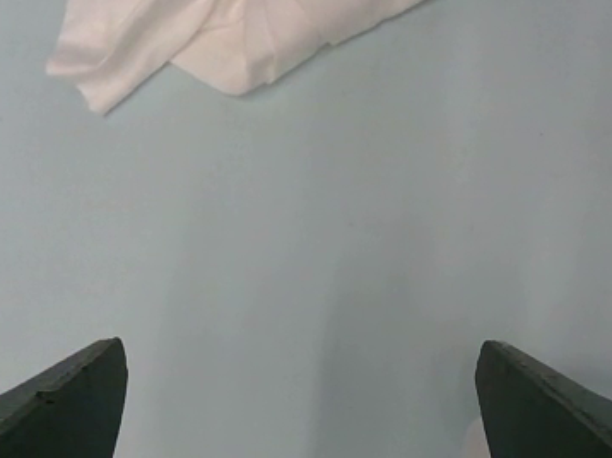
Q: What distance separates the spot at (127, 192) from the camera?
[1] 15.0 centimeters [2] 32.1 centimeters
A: 2
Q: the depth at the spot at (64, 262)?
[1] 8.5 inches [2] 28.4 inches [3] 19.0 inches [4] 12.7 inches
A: 4
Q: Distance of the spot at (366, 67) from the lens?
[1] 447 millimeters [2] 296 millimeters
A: 2
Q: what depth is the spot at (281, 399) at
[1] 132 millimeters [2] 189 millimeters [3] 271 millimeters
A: 3
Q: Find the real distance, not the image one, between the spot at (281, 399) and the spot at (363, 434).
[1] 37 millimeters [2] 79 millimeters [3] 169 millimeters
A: 1
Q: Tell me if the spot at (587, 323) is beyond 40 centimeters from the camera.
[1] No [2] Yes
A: 1
